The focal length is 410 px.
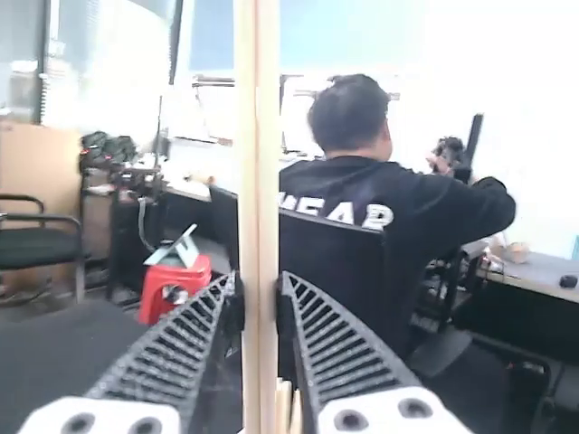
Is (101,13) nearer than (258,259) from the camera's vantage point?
No

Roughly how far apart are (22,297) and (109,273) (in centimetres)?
40.1

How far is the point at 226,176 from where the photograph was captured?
2380 millimetres

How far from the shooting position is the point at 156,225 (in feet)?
6.576

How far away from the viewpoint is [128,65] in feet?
7.946

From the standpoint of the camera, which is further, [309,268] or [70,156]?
[70,156]

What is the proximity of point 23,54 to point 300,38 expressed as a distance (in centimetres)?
143.2

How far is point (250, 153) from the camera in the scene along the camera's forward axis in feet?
0.379

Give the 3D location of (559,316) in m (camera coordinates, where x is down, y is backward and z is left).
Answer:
(0.315, -1.235, -0.827)

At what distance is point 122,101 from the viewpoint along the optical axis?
2.414 meters

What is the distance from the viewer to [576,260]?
1493mm

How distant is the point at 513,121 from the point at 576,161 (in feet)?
0.878

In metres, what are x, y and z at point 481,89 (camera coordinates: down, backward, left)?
(-0.500, -1.689, -0.809)

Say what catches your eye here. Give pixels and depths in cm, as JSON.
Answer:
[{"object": "held chopstick", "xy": [256, 135], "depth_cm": 11.4}]

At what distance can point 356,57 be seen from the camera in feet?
6.600

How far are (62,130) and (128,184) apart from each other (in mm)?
395

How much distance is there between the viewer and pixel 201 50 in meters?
2.484

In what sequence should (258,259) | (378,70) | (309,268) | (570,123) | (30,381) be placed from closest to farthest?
1. (258,259)
2. (30,381)
3. (309,268)
4. (570,123)
5. (378,70)
